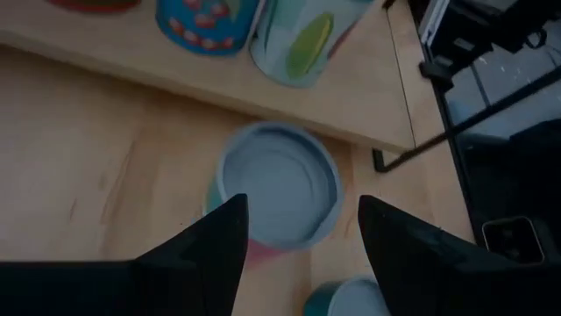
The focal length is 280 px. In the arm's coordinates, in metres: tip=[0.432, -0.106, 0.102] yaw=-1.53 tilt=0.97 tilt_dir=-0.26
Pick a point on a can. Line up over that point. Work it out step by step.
Can: at (207, 25)
Going straight down, the gripper lands at: (282, 230)
Error right in the image ~ -0.051 m
Error up in the image ~ 0.125 m
Image right, in the arm's axes = (cos(yaw), sin(yaw)) = (cos(-1.53), sin(-1.53)) = (0.041, -0.999)
Image up, in the arm's axes = (-sin(yaw), cos(yaw)) = (0.999, 0.041)
Move = error right * image right + error up * image up = -0.051 * (0.041, -0.999) + 0.125 * (0.999, 0.041) = (0.123, 0.056) m
New position = tip + move = (0.432, -0.106) + (0.123, 0.056) = (0.555, -0.050) m
Length of the move = sqrt(0.123**2 + 0.056**2) = 0.135 m
Lined up to begin with (within 0.02 m)? 0.135 >= 0.02, so no
